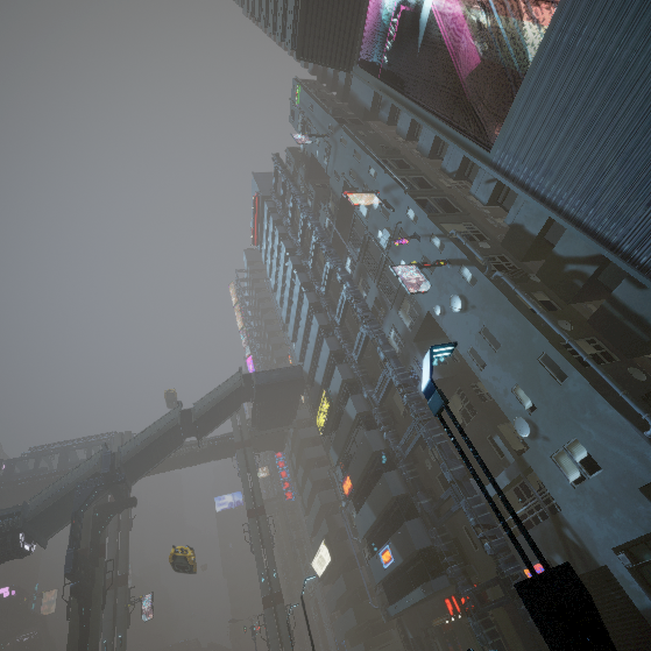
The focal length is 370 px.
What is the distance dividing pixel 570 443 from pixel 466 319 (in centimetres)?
708

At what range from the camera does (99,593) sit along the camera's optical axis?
1188 inches

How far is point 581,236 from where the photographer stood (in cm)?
1210

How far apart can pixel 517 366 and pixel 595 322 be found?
3.48 metres

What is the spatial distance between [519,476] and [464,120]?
1820cm

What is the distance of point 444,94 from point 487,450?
91.9 ft

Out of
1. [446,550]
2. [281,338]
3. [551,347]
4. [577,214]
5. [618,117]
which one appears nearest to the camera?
[618,117]

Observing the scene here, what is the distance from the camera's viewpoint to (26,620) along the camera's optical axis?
235ft

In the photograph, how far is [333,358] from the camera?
1241 inches

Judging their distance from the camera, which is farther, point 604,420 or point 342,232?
point 342,232

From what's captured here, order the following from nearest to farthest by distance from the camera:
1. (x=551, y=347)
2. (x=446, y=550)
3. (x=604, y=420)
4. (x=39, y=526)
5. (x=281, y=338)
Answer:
1. (x=604, y=420)
2. (x=551, y=347)
3. (x=446, y=550)
4. (x=39, y=526)
5. (x=281, y=338)

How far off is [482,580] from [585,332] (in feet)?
49.2

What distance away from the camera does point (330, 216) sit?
117 ft

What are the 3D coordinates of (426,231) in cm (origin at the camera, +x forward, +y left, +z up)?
(2198, -590, 557)

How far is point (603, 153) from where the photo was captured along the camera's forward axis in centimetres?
1127

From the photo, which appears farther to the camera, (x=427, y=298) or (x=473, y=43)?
(x=473, y=43)

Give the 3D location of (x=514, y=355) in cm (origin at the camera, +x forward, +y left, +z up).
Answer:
(1736, -851, -134)

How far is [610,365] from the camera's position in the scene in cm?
1523

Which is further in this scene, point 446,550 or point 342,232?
point 342,232

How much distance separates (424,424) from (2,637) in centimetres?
10097

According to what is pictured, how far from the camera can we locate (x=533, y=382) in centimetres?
1658

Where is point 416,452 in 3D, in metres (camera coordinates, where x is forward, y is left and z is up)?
(26.41, -6.20, -8.73)

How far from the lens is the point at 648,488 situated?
43.9ft
